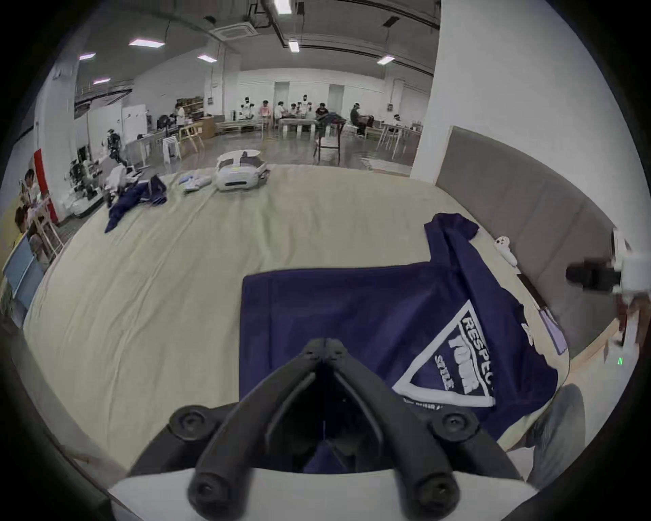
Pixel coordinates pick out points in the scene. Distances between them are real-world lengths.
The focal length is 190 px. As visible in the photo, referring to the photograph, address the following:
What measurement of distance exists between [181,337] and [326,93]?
782.1 cm

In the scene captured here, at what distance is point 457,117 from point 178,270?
1.448 meters

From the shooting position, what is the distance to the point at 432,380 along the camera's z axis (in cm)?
22.3

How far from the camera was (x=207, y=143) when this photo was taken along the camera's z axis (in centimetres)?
400.6

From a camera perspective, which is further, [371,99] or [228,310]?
[371,99]

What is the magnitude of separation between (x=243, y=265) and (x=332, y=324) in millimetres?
206

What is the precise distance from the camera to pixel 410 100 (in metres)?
4.949

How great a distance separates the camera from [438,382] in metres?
0.220

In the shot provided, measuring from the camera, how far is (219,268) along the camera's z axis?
1.118 feet

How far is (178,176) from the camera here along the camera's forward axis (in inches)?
29.04

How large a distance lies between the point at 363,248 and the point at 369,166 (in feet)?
9.419

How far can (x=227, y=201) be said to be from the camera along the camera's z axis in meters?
0.540

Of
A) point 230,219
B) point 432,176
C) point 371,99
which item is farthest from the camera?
point 371,99

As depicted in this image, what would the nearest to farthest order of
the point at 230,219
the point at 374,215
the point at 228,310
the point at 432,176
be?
1. the point at 228,310
2. the point at 230,219
3. the point at 374,215
4. the point at 432,176

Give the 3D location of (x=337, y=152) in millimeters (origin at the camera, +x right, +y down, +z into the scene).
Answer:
(177, -1722, 2738)

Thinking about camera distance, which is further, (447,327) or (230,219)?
(230,219)

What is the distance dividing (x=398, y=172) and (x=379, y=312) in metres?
3.122

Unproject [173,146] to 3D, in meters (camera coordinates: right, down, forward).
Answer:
(-3.151, -2.372, 2.664)

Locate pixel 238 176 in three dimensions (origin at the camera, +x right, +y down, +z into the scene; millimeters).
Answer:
(-296, -288, 573)

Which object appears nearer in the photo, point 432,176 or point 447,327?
point 447,327

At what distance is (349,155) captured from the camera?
3469mm

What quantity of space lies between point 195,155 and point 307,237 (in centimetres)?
439.8

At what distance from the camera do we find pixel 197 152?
330.0 cm
